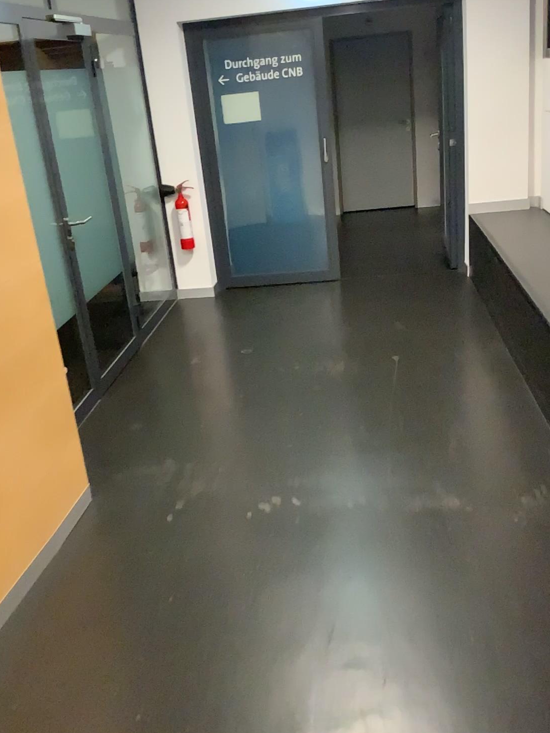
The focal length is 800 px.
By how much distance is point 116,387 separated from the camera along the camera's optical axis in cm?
472

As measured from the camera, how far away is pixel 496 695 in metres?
2.05

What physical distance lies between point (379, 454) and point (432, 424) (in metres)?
0.37

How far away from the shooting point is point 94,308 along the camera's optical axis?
4.63 metres

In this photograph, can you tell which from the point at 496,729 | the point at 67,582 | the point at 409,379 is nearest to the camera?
the point at 496,729

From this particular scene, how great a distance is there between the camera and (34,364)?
2.94 m

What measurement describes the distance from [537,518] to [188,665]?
141cm

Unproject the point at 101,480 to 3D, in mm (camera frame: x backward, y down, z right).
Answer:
(-3622, 521, -786)

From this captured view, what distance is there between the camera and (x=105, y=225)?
16.1ft

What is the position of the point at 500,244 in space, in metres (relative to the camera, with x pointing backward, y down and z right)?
(-4.80, -0.74, 1.36)

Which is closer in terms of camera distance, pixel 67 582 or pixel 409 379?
pixel 67 582

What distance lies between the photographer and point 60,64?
4273 millimetres

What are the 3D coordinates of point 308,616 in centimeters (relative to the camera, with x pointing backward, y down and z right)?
(-249, 78, 10)

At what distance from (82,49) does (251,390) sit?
2.18 meters

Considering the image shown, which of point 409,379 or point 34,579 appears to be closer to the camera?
point 34,579

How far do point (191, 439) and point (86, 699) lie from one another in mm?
1826

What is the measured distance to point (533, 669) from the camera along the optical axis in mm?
2139

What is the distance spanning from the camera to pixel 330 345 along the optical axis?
4.99m

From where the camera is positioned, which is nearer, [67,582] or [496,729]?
[496,729]

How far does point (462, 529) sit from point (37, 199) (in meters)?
2.61

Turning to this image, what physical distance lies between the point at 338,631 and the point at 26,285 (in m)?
1.64

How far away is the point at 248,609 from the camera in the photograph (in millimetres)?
2555

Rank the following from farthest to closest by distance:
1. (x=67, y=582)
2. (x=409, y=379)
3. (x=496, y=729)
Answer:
(x=409, y=379)
(x=67, y=582)
(x=496, y=729)
